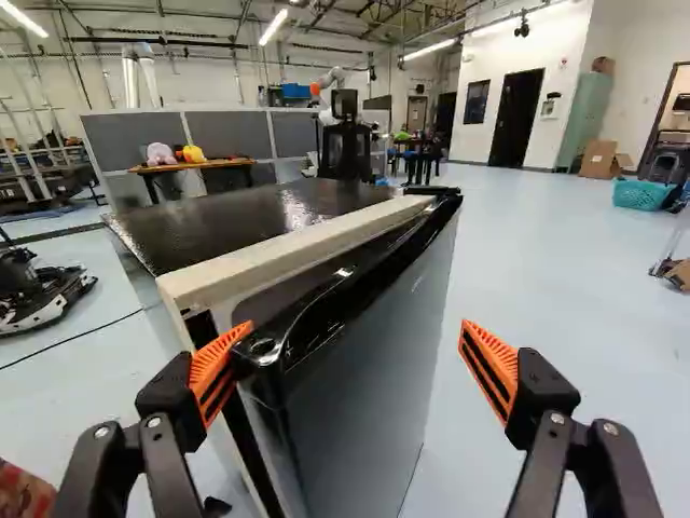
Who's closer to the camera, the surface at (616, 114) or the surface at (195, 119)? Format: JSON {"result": "surface at (195, 119)"}
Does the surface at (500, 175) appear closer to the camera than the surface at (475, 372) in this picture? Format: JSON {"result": false}
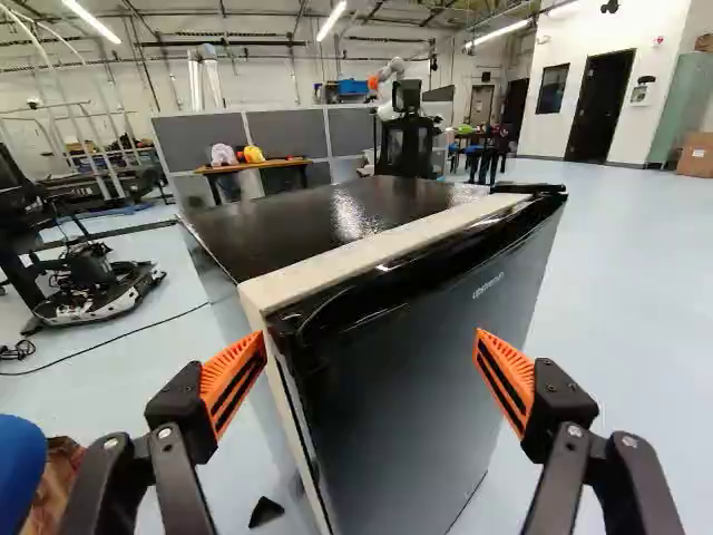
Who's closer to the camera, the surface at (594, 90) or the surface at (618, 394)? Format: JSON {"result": "surface at (618, 394)"}
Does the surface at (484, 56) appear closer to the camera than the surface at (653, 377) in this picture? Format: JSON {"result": false}
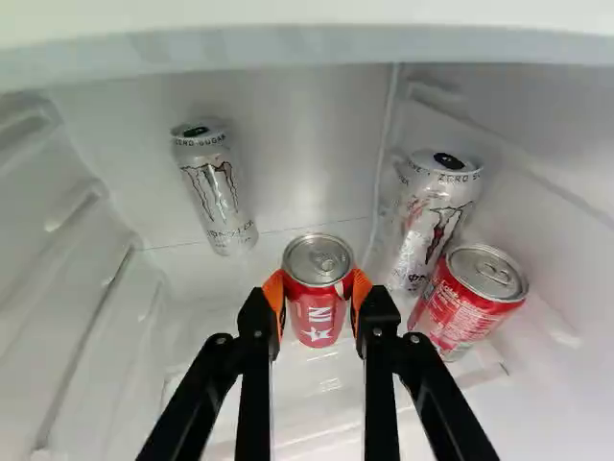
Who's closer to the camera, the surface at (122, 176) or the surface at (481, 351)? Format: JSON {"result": "surface at (481, 351)"}
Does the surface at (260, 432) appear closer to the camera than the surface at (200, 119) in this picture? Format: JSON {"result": true}
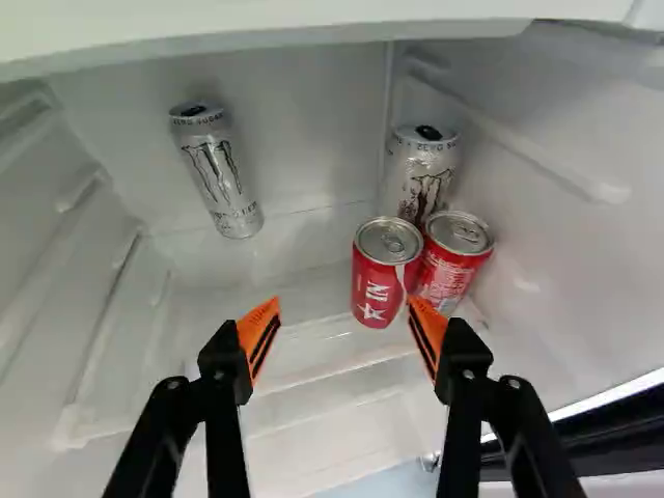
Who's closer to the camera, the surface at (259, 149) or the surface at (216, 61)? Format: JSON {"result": "surface at (216, 61)"}
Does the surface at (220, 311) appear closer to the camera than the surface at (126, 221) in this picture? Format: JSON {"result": false}
